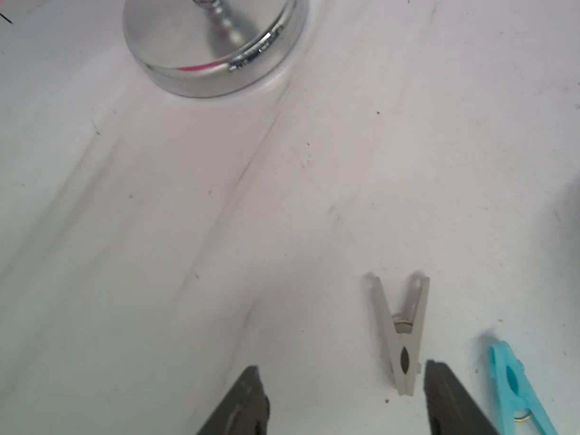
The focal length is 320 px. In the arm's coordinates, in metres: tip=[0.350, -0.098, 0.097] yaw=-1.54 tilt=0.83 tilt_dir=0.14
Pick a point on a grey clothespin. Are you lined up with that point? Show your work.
Grey clothespin: pixel (402, 333)
Where the gripper would land if lowered straight down: (353, 350)
Gap right in the image: about 0.027 m
Gap up in the image: about 0.007 m
Image right, in the arm's axes = (cos(yaw), sin(yaw)) = (cos(-1.54), sin(-1.54)) = (0.031, -1.000)
Image up, in the arm's axes = (-sin(yaw), cos(yaw)) = (1.000, 0.031)
Move = gap right * image right + gap up * image up = 0.027 * (0.031, -1.000) + 0.007 * (1.000, 0.031) = (0.008, -0.027) m
New position = tip + move = (0.350, -0.098) + (0.008, -0.027) = (0.358, -0.125) m
Length of the move = sqrt(0.008^2 + (-0.027)^2) = 0.028 m
Lined up (within 0.02 m)? 0.028 >= 0.02, so no
